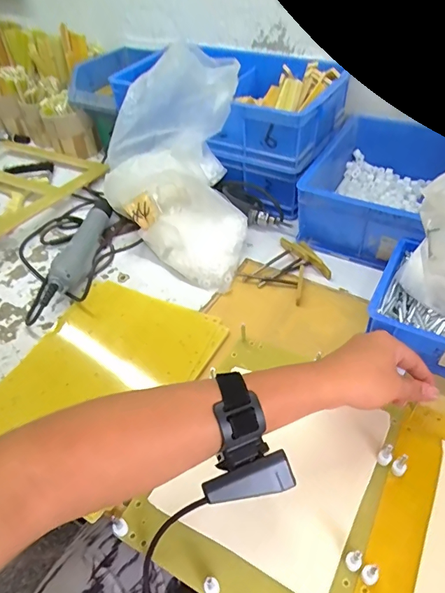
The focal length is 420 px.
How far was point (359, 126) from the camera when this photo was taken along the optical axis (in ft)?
2.272

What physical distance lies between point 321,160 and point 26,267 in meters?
0.460

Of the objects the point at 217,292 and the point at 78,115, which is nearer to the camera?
the point at 217,292

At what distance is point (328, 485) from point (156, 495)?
0.156m

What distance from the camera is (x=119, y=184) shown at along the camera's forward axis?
0.585 m

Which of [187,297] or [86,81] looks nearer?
[187,297]

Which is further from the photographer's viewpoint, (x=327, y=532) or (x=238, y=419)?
(x=327, y=532)

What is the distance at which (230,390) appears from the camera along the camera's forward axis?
33.0cm

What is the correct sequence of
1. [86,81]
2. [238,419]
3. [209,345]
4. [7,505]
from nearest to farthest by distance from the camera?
[7,505]
[238,419]
[209,345]
[86,81]

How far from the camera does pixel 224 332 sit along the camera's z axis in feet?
1.681

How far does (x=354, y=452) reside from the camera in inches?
15.58

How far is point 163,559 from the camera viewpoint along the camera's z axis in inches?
13.77

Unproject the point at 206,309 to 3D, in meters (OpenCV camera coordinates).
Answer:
(-0.021, 0.017, 0.553)

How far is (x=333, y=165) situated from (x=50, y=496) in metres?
0.575

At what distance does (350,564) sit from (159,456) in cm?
17.8

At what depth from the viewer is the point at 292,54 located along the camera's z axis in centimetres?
69.3

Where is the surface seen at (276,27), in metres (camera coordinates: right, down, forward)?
(0.087, -0.431, 0.673)

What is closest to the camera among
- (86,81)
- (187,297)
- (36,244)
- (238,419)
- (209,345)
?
(238,419)

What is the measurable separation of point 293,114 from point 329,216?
0.476 ft

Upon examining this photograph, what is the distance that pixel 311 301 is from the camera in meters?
0.541

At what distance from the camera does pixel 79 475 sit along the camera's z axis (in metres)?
0.280

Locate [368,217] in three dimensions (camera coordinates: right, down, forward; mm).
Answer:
(186, -101, 537)

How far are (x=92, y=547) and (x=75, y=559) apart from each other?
2.2cm
